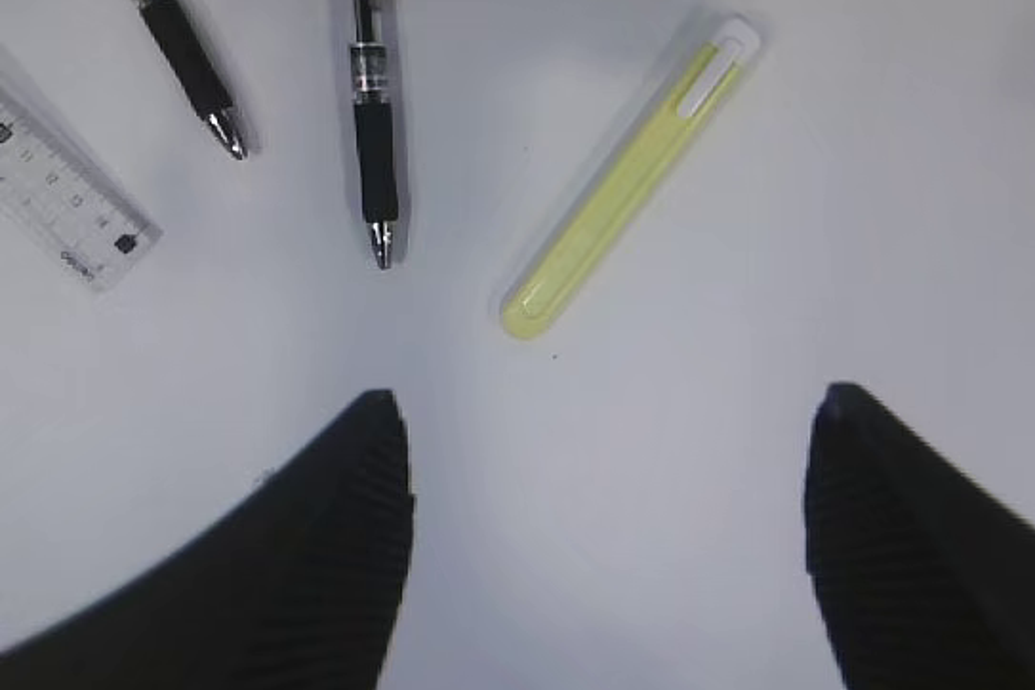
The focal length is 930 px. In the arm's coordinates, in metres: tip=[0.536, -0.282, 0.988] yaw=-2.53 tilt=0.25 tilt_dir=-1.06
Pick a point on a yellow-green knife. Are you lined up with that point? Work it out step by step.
Yellow-green knife: pixel (629, 178)
Spot straight below the gripper: (578, 191)
Error right in the image: about 0.017 m
Error up in the image: about 0.005 m
Image right, in the arm's axes = (cos(yaw), sin(yaw)) = (cos(-2.53), sin(-2.53)) = (-0.819, -0.574)
Image up, in the arm's axes = (-sin(yaw), cos(yaw)) = (0.574, -0.819)
Move = error right * image right + error up * image up = 0.017 * (-0.819, -0.574) + 0.005 * (0.574, -0.819) = (-0.011, -0.014) m
Target = tip + move = (0.536, -0.282) + (-0.011, -0.014) = (0.525, -0.296) m
Length of the move = sqrt((-0.011)^2 + (-0.014)^2) = 0.018 m
Lined up (within 0.02 m)? 0.018 < 0.02, so yes
